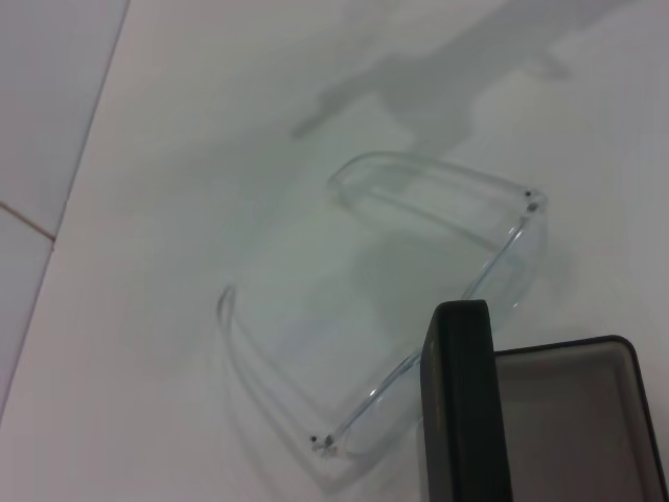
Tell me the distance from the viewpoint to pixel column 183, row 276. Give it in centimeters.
47.3 centimeters
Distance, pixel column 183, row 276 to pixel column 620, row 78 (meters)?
0.322 meters
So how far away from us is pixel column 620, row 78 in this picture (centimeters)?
39.4 centimeters
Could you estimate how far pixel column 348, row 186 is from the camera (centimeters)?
44.4 centimeters
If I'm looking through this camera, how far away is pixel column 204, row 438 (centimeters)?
40.7 centimeters
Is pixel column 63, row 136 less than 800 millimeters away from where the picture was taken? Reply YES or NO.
YES
